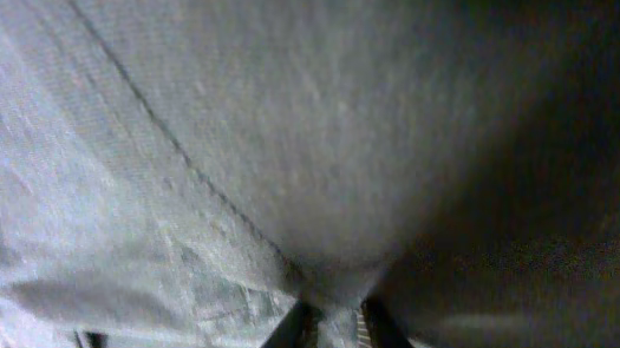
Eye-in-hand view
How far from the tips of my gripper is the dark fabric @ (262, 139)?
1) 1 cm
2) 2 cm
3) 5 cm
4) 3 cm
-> 3
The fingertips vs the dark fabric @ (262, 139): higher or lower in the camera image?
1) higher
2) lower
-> 2
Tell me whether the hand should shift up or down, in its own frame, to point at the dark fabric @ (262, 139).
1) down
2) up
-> 2
